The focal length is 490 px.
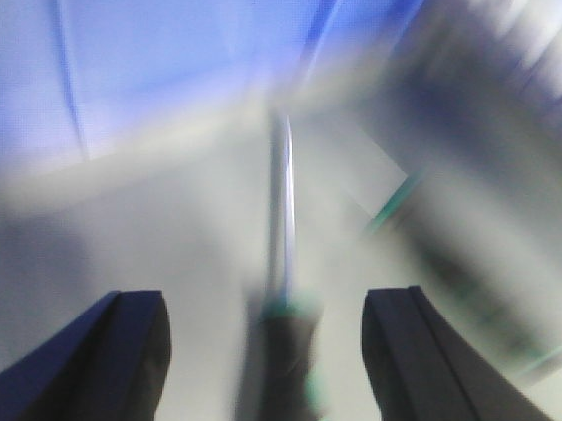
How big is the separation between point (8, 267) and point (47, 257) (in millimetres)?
15

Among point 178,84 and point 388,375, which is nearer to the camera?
point 388,375

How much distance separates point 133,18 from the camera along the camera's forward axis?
20.3 centimetres

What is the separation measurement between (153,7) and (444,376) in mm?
186

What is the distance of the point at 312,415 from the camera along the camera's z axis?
201mm

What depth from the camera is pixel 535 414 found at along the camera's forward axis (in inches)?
2.77

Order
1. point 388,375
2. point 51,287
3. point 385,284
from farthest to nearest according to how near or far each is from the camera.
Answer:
point 385,284 → point 51,287 → point 388,375

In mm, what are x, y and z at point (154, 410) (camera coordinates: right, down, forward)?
(-26, 41, 103)

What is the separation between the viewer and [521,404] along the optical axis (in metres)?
0.072

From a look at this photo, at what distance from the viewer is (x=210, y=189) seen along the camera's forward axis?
0.806ft

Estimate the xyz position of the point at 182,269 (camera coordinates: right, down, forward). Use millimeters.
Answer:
(-45, 27, 223)

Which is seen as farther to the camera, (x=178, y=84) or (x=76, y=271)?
(x=178, y=84)

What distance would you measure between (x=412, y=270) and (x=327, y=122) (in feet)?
0.306

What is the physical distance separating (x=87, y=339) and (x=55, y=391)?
0.015 meters

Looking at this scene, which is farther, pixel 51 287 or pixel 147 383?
pixel 51 287

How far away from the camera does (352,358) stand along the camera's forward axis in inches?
8.69

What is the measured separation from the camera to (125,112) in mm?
239

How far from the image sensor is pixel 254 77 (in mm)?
269

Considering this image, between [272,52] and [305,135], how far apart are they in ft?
0.158

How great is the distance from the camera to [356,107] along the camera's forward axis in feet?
0.937

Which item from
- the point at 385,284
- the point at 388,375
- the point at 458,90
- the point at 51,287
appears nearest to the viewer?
the point at 388,375

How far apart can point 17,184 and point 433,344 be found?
20.1 centimetres

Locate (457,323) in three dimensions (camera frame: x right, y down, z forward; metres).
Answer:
(0.083, 0.053, 0.236)
